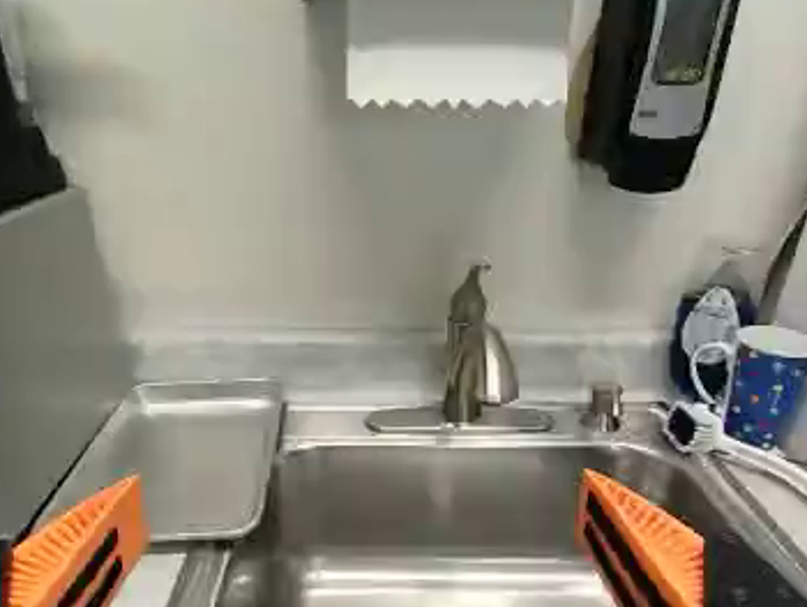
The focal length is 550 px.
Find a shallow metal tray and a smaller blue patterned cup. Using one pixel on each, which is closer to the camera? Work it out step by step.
Shallow metal tray: pixel (199, 441), depth ~ 73.1 cm
Smaller blue patterned cup: pixel (773, 361), depth ~ 63.6 cm
Comparison: 63.6 < 73.1
Closer: smaller blue patterned cup
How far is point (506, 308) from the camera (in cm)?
81.0
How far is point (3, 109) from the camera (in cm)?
51.6
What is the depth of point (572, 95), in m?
0.68
